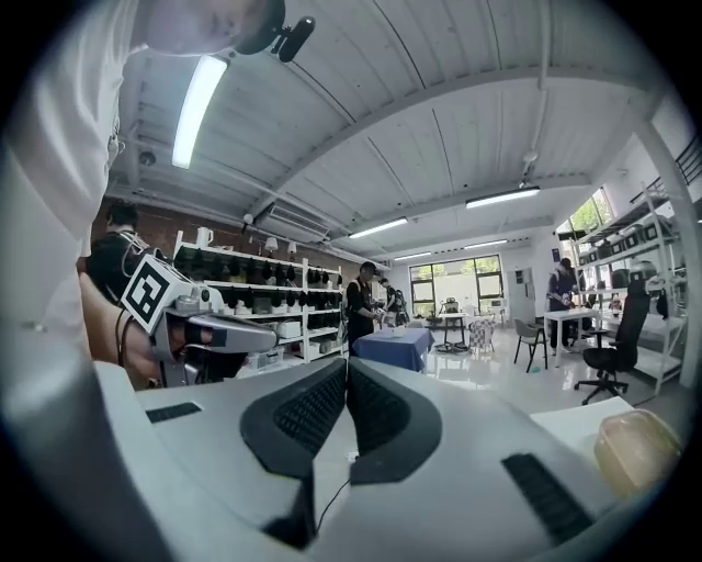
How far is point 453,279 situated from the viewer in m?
4.87

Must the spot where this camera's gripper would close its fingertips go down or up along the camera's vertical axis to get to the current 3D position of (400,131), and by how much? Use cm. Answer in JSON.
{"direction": "up", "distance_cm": 166.6}

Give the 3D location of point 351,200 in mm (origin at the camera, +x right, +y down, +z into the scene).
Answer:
(-18, -1395, 2785)

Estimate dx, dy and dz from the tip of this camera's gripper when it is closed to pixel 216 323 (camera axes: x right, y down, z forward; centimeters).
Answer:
(-13.2, -0.7, 3.1)

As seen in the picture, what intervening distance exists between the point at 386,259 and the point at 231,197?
4333 millimetres

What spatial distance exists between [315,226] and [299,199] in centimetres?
65.6

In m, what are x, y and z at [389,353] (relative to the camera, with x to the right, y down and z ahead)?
(0.363, 0.738, 1.497)

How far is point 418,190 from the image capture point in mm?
2457

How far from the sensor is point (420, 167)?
194.3 centimetres

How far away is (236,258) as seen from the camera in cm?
202.9

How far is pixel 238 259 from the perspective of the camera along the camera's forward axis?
6.768ft

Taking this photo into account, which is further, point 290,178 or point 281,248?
point 281,248

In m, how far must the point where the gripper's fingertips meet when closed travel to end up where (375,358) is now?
1.67

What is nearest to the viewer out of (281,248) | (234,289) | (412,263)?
(234,289)

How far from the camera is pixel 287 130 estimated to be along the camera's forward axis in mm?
1342

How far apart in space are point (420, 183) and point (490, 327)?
9.776ft

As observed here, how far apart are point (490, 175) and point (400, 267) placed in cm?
381.1

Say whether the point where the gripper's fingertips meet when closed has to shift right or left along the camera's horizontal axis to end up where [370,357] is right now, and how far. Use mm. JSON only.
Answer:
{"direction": "right", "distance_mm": 190}

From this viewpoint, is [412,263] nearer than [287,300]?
No

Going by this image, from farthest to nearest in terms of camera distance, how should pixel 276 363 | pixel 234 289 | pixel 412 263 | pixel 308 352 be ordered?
pixel 412 263
pixel 308 352
pixel 276 363
pixel 234 289

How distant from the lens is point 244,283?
211.4 centimetres

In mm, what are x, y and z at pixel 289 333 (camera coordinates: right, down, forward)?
(-1038, 899, 2517)

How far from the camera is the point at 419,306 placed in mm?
5233

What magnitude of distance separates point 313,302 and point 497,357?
3.71 metres

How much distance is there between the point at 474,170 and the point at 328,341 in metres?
3.90

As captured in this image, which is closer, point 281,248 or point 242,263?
point 242,263

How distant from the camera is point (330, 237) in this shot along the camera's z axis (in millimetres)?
3923
